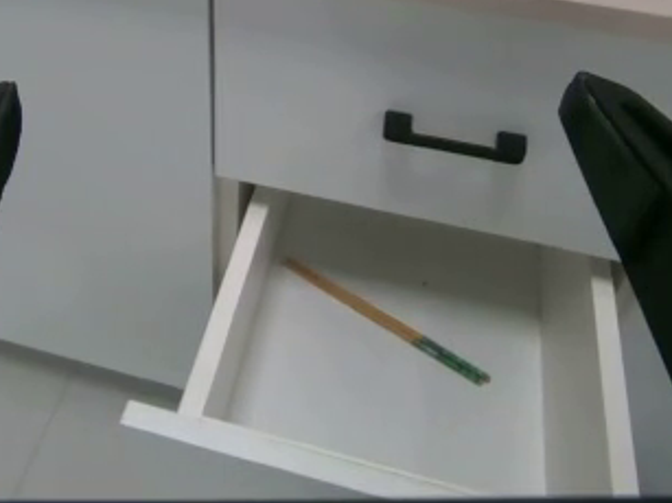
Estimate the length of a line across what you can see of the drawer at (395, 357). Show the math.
Physical size ≈ 33.2 cm
Edges: (210, 317), (625, 408)
Size in pixels = √((625 - 210)² + (408 - 317)²) = 425 px
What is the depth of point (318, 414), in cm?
66.9
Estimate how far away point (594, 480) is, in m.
0.546
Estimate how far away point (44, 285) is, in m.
0.824
